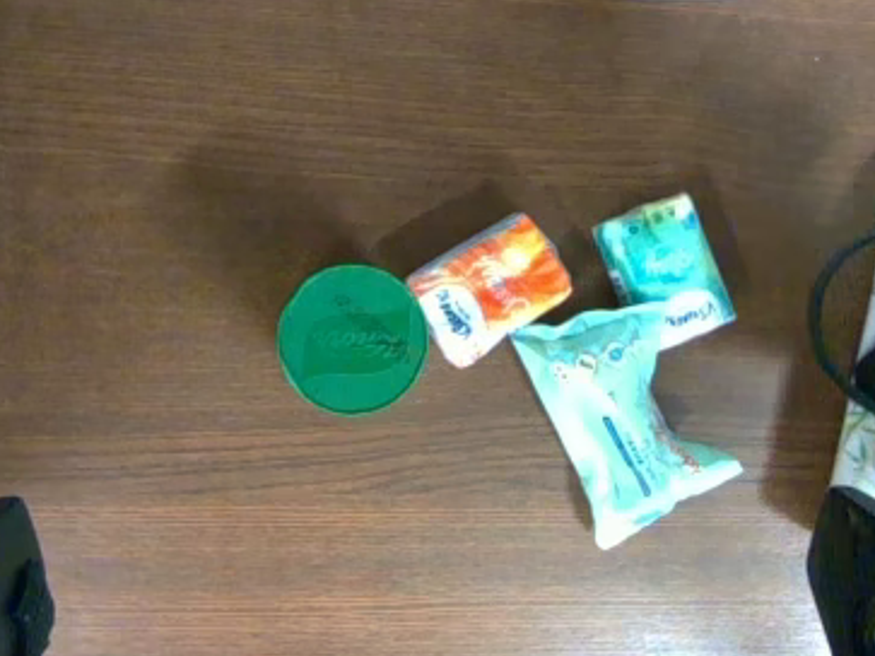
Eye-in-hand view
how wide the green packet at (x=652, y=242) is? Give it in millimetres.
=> 55 mm.
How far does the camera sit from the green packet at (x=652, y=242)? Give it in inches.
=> 16.5 in.
